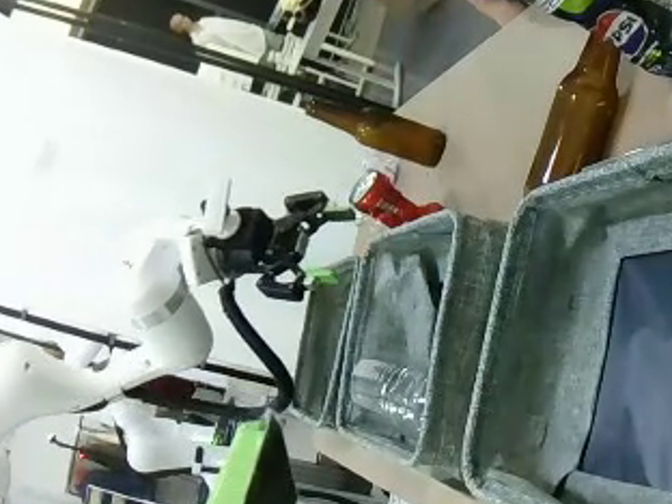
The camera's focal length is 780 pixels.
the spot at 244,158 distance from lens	237.4 centimeters.
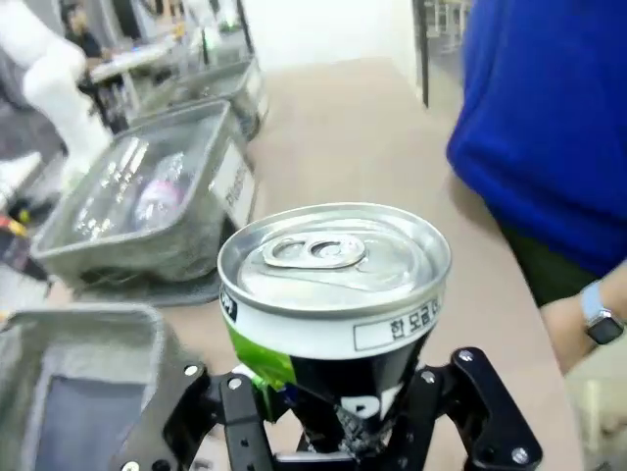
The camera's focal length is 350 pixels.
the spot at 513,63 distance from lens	26.1 centimeters.
